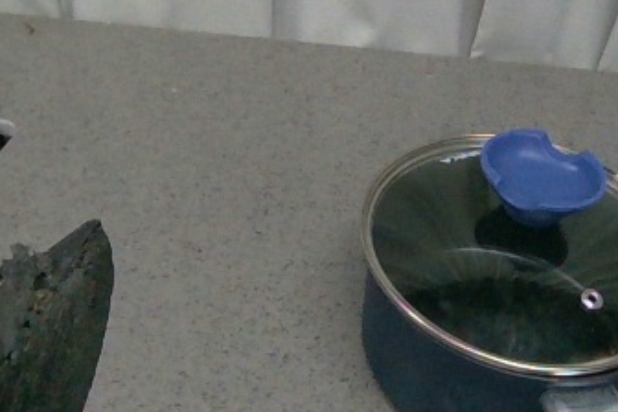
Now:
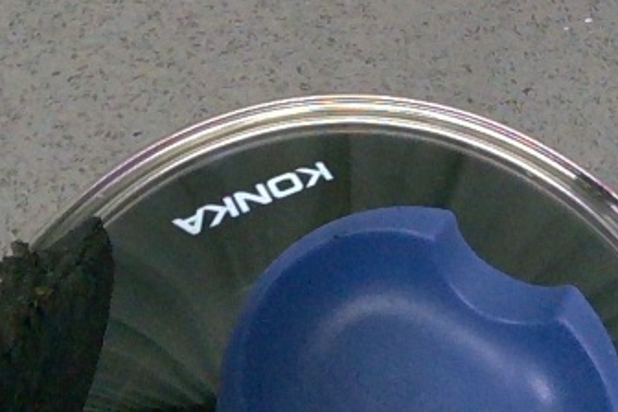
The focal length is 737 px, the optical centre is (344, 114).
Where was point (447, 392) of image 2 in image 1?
[547, 168]
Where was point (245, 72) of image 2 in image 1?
hidden
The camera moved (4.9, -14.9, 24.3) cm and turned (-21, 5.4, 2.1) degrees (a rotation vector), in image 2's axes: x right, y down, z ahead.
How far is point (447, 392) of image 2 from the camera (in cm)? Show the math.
Same point in image 1: (547, 168)
Lens distortion: small
With the camera's turn undone = (547, 168) rotated by (21, -5.4, -2.1) degrees = (477, -114)
Parallax in y = -114 - 392 = -506 px
Pixels from centre = -114 - 114 = -228 px
Depth = (focal length · move down - pixels from centre · move ahead) / parallax = (737 · (-14.9) - (-228) · 24.3) / (-506) = (-10981.3 - (-5540.4)) / (-506) = -5440.9 / (-506) = 10.8 cm
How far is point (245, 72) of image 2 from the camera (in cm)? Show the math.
Same point in image 1: hidden, so can't triangulate
Depth ≈ 30.3 cm
